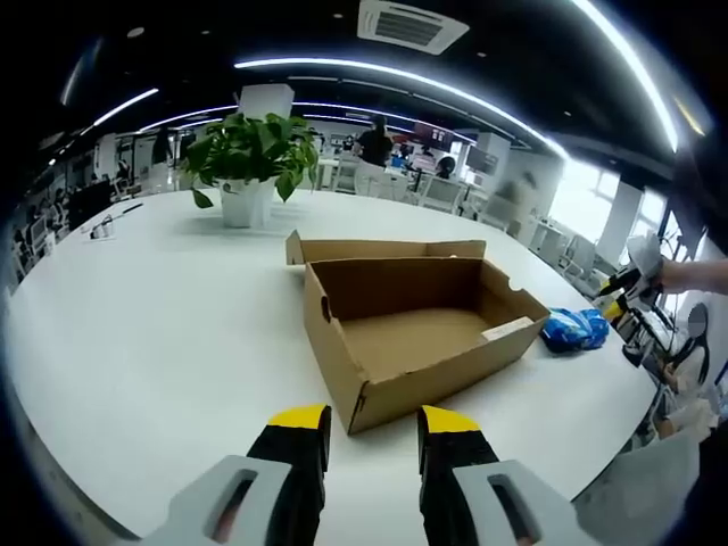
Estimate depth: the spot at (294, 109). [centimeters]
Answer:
441.2 centimeters.
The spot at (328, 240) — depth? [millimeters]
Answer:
402 millimeters.
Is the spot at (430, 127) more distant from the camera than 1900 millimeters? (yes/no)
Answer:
Yes.
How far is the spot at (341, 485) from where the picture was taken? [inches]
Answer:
5.7 inches.
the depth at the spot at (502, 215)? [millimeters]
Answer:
2642 millimeters.
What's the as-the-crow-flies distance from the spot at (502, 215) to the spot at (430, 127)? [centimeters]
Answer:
149.2 centimeters.
